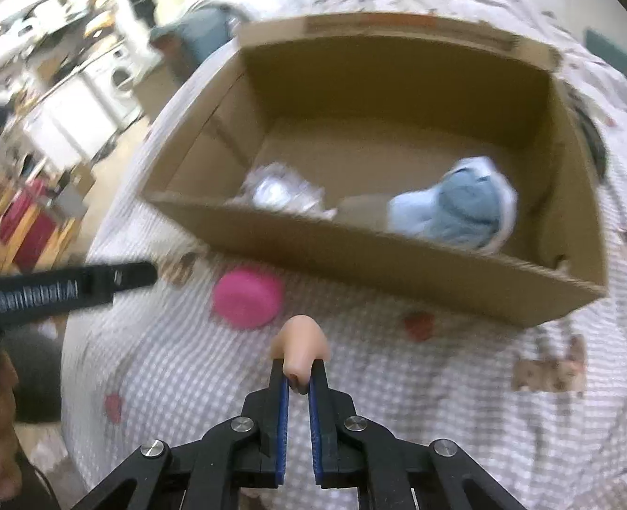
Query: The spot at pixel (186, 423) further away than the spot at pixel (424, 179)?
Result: No.
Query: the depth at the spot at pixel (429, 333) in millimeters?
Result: 179mm.
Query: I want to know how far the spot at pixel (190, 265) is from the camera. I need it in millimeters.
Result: 243mm.
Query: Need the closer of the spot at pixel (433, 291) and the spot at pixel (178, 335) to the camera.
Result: The spot at pixel (433, 291).
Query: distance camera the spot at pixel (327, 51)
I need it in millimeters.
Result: 215mm.
